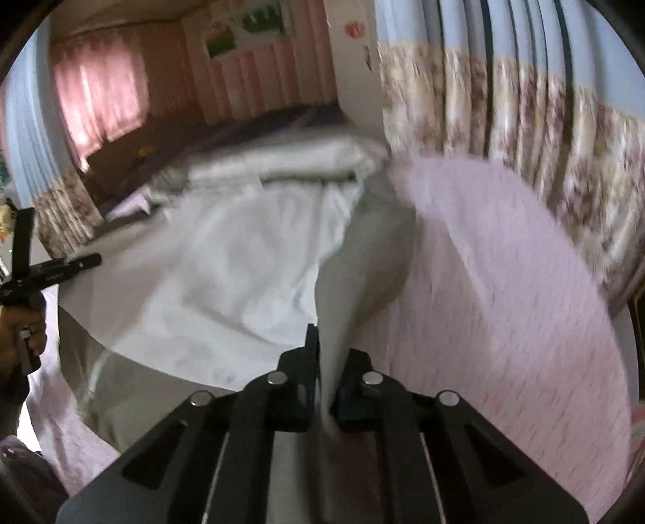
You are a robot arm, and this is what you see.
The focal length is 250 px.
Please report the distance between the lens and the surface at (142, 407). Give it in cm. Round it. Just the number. 14
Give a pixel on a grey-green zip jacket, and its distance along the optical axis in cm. Not in the image
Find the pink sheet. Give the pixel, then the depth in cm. (504, 282), 18 cm
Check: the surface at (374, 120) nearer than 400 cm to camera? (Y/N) Y
